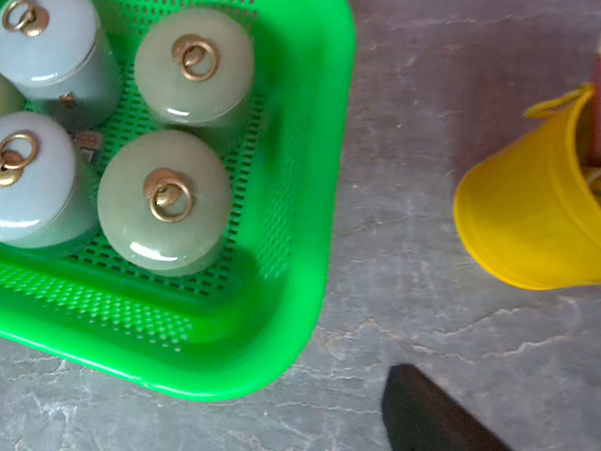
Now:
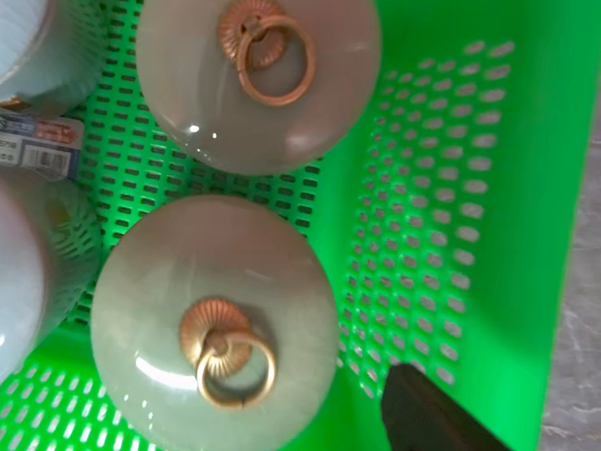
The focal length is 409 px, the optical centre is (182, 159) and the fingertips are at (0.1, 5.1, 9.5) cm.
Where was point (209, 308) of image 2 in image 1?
[160, 173]
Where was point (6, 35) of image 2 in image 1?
[71, 55]
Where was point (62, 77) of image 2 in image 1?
[96, 93]
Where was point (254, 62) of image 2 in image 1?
[187, 61]
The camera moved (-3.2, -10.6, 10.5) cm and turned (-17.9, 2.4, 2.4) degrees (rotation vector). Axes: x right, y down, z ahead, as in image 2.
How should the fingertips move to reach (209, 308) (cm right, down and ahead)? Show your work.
Same point in image 1: (160, 173)
Lens distortion: small
Corrected for the turn = (160, 173) rotated by (17.9, -2.4, -2.4) degrees = (139, 43)
Disparity in y = 43 - 308 = -265 px
Pixels from centre = 43 - 159 = -116 px
Depth = (focal length * move down - pixels from centre * move ahead) / disparity = (409 * (-10.6) - (-116) * 10.5) / (-265) = (-4335.4 - (-1218)) / (-265) = -3117.4 / (-265) = 11.8 cm
Right of the camera: about 0.8 cm
Down from the camera: about 4.0 cm
From the fingertips = (right, down, depth) - fingertips = (0.8, 4.0, 11.8) - (0.1, 5.1, 9.5) = (0.7, -1.1, 2.3) cm
Between the fingers? no
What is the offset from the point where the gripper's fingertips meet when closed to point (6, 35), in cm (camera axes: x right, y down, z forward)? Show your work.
Same point in image 1: (71, 55)
Lens distortion: small
Corrected for the turn = (71, 55) rotated by (17.9, -2.4, -2.4) degrees = (27, -95)
Disparity in y = -95 - 35 = -130 px
Pixels from centre = -95 - 159 = -254 px
Depth = (focal length * move down - pixels from centre * move ahead) / disparity = (409 * (-10.6) - (-254) * 10.5) / (-130) = (-4335.4 - (-2667)) / (-130) = -1668.4 / (-130) = 12.8 cm
Right of the camera: about -5.5 cm
Down from the camera: about -3.6 cm
From the fingertips = (right, down, depth) - fingertips = (-5.5, -3.6, 12.8) - (0.1, 5.1, 9.5) = (-5.6, -8.7, 3.3) cm
Between the fingers? no
